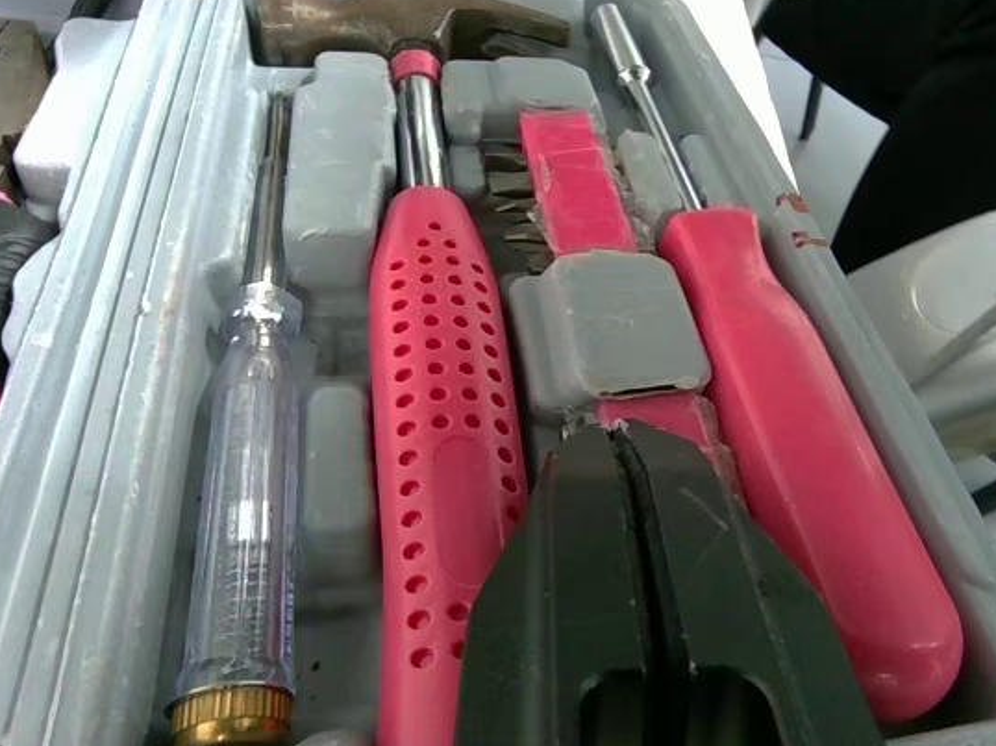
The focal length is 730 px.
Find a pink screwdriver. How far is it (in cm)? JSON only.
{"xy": [796, 432], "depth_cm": 10.0}
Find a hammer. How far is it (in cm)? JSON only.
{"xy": [435, 356], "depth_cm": 10.4}
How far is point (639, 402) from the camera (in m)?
0.107
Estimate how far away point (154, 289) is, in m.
0.107
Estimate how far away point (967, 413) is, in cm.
25.2
